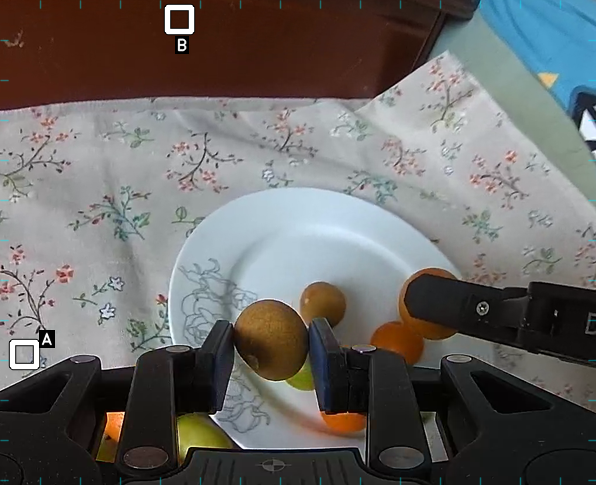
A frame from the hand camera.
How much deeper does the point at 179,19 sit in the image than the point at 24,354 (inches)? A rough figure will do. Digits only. 4
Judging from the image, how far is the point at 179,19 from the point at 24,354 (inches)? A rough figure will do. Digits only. 10
